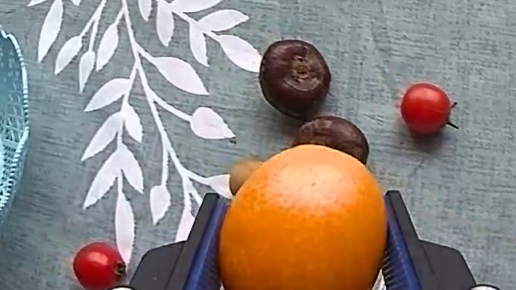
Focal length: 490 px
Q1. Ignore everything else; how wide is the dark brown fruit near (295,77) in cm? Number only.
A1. 4.0

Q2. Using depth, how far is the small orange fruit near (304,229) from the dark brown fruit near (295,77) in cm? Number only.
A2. 18.1

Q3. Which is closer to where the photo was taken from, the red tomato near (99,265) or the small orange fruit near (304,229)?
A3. small orange fruit

